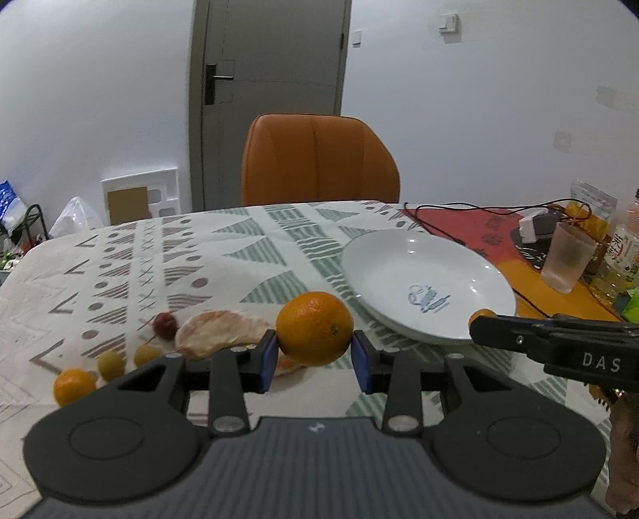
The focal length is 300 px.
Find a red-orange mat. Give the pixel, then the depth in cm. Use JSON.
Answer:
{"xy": [479, 223], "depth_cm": 57.6}

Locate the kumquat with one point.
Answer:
(481, 313)

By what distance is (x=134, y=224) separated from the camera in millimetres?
426

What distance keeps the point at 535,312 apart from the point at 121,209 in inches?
69.64

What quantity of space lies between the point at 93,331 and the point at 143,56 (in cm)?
157.7

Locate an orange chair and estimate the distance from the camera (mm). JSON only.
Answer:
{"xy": [319, 160], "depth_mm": 799}

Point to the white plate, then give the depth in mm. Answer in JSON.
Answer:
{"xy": [459, 256], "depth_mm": 363}

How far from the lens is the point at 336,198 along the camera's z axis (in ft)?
2.766

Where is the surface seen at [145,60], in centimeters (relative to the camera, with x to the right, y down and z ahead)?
(-88.7, -107.5, 106.7)

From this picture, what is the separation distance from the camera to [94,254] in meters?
0.341

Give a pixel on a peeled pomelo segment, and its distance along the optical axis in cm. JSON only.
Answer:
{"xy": [217, 333], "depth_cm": 23.9}

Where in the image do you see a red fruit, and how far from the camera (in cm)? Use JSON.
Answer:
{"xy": [165, 323], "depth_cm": 23.3}

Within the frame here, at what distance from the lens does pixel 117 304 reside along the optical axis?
263 millimetres

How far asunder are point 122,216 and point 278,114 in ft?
3.924

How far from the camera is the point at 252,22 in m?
1.170

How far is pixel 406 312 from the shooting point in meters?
0.284

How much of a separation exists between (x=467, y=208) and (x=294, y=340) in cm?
64.1

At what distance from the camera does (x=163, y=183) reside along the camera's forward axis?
143.9 cm

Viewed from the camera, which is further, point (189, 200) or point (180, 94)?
point (189, 200)

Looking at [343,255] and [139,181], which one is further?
[139,181]

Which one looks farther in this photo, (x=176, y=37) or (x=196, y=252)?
(x=176, y=37)

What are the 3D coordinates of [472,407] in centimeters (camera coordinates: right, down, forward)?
(3.8, 3.4, 6.0)

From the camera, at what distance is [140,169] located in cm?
136.3
